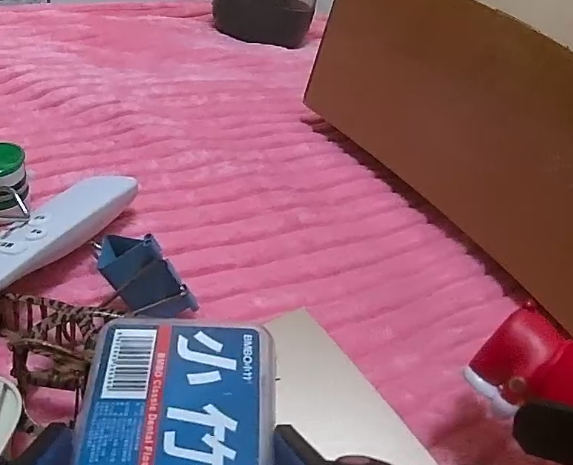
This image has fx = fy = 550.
The distance between the lens and point column 280, row 41 is 64.4 centimeters.
The estimated distance from point column 390, row 293 to point column 280, row 254 is 5.9 centimeters.
The distance between the camera and point column 280, row 254 comes out to 28.1 centimeters.
Between point column 115, row 302 and point column 205, row 122, the nearer to the camera turns out to be point column 115, row 302.
Measured point to point, point column 115, row 302 and point column 174, row 406 are 7.9 centimeters apart.
Along the optical axis, point column 306, row 322 is offset behind point column 174, row 406 by 7.2 centimeters.
